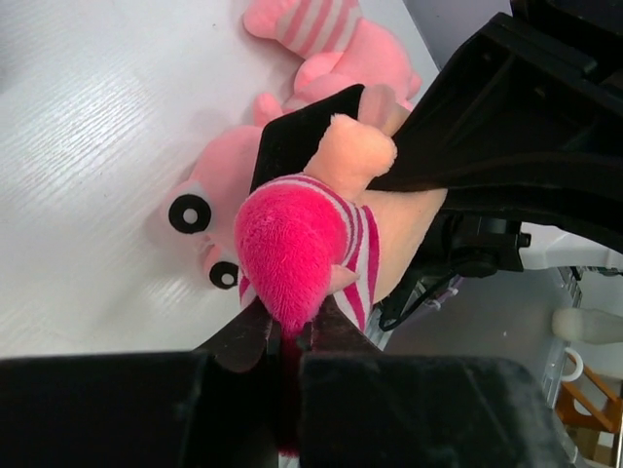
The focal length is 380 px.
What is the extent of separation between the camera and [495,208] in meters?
0.16

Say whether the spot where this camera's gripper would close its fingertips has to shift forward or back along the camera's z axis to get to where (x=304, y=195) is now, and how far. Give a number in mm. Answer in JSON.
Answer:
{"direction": "back", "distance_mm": 32}

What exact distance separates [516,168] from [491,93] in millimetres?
30

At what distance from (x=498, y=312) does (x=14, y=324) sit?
25.01 inches

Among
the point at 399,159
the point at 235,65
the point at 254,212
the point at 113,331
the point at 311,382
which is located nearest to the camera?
the point at 311,382

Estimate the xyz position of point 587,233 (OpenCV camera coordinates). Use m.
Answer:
(0.108, -0.002, 0.149)

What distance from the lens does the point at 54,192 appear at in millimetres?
254

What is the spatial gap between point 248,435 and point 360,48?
0.36 m

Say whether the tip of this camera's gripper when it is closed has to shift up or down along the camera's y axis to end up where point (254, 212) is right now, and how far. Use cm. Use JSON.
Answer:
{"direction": "up", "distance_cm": 2.4}

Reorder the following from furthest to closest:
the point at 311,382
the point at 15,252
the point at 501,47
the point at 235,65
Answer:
1. the point at 235,65
2. the point at 15,252
3. the point at 501,47
4. the point at 311,382

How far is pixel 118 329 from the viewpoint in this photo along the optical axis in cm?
27.4

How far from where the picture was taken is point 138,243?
0.940 ft

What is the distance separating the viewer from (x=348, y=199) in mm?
140

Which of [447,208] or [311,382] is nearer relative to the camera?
[311,382]

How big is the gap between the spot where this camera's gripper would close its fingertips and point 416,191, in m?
0.06

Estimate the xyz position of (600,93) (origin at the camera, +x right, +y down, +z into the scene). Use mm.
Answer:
(85, -43, 112)

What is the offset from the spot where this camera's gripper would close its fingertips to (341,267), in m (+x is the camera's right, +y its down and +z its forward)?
(0.014, -0.008, -0.034)

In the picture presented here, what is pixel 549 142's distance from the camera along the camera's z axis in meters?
0.12

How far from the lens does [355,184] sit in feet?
0.45

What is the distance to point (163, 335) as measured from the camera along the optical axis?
29.4 centimetres

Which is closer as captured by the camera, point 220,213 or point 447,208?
point 447,208

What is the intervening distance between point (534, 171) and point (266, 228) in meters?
0.09

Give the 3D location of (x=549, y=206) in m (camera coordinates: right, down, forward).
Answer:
(0.094, -0.013, 0.152)

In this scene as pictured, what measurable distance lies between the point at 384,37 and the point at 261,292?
33.5 centimetres

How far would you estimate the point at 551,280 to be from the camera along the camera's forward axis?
78.0cm

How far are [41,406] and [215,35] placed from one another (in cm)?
36.6

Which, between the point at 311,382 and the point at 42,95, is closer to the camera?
the point at 311,382
